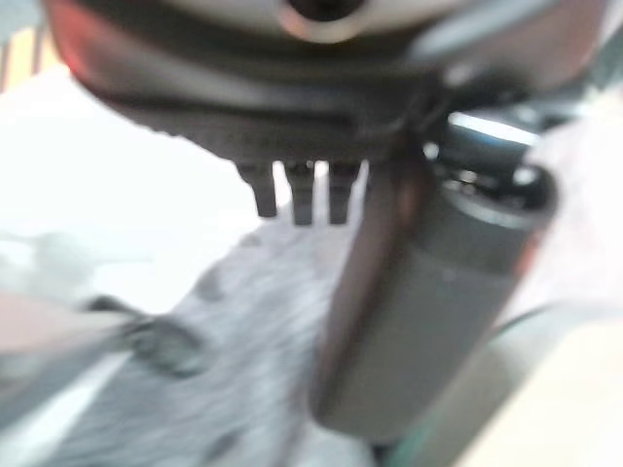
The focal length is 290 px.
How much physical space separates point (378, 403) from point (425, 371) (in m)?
0.02

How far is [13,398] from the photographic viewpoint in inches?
7.89

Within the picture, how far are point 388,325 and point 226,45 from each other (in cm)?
5.6

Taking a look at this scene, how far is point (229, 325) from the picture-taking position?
54.7cm

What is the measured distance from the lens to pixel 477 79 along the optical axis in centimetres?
4.5

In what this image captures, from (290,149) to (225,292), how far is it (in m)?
0.54

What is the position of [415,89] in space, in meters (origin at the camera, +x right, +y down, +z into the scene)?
(0.014, -0.025, 0.047)

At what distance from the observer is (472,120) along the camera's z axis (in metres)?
0.05

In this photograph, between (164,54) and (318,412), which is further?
(318,412)

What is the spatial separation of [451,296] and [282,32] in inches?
1.99

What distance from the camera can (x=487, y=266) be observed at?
5.0 cm

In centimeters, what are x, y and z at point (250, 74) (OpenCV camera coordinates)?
(-1.2, -2.7, 4.6)

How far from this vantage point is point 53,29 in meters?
0.04

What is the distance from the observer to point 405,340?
0.06 m

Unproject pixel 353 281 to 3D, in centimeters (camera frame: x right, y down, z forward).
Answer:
(0.7, 0.8, 6.8)

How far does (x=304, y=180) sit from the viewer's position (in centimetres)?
12.7

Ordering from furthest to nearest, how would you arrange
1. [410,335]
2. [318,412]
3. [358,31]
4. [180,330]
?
[180,330]
[318,412]
[410,335]
[358,31]

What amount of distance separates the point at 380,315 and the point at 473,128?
0.04 meters

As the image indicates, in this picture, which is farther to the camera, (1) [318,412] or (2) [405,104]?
(1) [318,412]

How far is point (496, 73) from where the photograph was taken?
0.147 ft

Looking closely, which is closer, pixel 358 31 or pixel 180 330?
pixel 358 31

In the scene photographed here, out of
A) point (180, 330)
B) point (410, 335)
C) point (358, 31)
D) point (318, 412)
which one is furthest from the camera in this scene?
point (180, 330)

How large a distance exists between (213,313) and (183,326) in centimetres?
5.3
